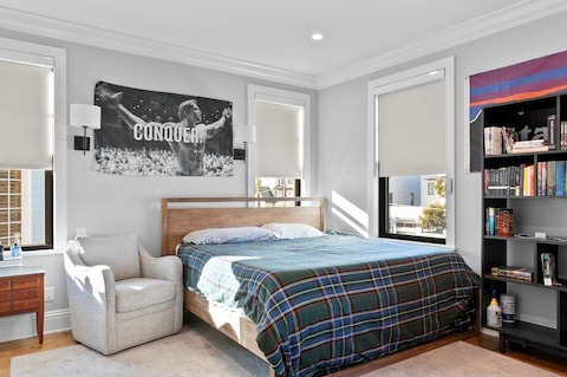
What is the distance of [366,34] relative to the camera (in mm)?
4024

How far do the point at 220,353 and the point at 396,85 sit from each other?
3.09 metres

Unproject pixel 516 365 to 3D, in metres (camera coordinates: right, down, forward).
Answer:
(1.61, 1.22, 2.94)

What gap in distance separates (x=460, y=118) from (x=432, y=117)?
0.33 metres

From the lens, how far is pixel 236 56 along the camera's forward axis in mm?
4702

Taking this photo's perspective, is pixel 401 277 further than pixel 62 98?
No

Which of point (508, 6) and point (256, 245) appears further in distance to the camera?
point (256, 245)

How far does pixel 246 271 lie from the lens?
290cm

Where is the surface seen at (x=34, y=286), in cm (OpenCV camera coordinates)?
(-193, 76, 348)

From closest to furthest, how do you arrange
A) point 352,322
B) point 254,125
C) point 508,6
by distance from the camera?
point 352,322 → point 508,6 → point 254,125

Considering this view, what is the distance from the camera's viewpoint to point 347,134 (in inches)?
203

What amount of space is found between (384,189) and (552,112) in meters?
1.90

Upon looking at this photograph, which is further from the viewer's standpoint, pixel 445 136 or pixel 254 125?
pixel 254 125

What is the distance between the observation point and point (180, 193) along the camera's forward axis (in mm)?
4559

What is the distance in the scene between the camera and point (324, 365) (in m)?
2.67

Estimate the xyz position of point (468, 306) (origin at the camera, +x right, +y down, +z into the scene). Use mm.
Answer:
(1504, 959, 3477)

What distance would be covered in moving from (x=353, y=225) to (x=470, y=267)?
5.18 ft

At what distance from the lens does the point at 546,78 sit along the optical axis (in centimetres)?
323

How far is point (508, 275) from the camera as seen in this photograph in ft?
10.7

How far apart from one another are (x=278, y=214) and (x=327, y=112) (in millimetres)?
1468

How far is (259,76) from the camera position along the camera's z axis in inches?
200

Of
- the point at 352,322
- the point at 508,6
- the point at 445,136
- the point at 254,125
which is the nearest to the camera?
the point at 352,322

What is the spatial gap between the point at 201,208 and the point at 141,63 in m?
1.56
